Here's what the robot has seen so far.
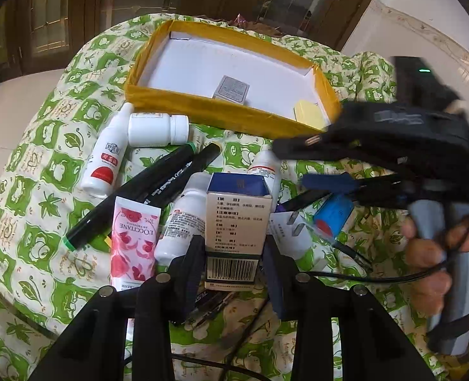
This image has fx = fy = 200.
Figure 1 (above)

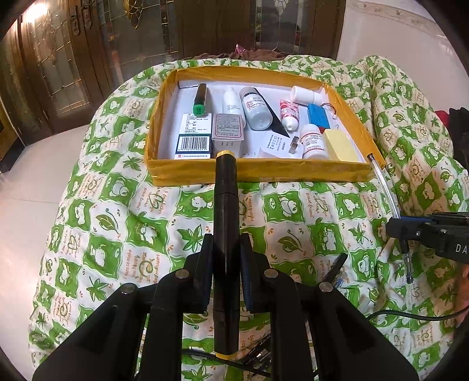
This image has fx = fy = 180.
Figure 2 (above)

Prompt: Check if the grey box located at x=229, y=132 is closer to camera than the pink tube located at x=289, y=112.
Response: yes

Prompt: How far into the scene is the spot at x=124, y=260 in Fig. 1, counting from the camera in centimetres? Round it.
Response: around 11 cm

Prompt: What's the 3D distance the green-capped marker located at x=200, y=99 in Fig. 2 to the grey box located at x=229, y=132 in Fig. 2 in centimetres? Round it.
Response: around 6 cm

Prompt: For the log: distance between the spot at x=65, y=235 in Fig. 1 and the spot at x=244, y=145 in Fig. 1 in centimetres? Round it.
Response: around 20 cm

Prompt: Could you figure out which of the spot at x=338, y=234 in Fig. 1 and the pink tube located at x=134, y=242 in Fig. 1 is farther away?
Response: the spot at x=338, y=234 in Fig. 1

